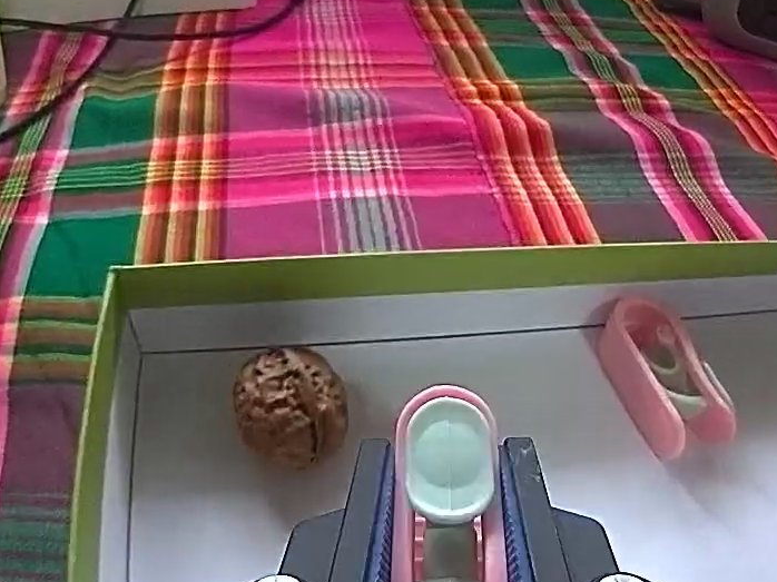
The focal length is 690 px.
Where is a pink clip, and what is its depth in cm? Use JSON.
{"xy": [669, 391], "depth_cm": 18.7}
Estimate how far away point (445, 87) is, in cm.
30.0
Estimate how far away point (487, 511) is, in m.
0.106
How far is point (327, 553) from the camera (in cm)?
8.9
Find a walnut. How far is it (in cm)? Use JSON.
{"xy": [286, 391], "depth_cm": 15.6}
